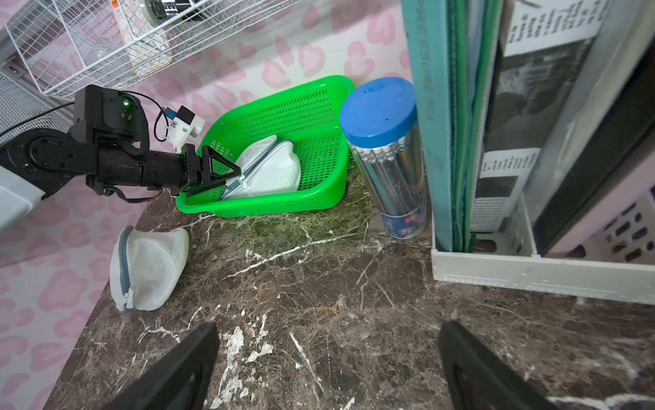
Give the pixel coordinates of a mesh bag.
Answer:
[148, 270]

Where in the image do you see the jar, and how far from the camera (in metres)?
(387, 159), 0.208 metres

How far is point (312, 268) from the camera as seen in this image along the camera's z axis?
0.382 m

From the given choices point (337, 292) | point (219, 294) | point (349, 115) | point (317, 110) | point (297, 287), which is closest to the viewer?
point (349, 115)

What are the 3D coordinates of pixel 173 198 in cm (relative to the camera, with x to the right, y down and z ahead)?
(-44.0, -1.9, 66.7)

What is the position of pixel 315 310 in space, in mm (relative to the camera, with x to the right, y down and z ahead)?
(-15, 148, 347)

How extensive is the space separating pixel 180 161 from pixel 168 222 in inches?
12.15

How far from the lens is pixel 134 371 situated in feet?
1.402

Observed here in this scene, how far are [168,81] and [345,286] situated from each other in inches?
22.99

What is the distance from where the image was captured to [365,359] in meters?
0.291

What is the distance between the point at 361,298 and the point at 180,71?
1.915 feet

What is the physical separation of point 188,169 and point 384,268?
352 mm

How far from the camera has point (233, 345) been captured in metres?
0.372

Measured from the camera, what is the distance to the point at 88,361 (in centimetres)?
48.7

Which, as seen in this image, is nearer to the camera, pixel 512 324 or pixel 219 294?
pixel 512 324

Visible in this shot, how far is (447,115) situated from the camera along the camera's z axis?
10.5 centimetres

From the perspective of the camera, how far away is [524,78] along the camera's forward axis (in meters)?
0.140

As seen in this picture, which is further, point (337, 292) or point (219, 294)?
point (219, 294)

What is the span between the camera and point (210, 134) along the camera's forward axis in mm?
554
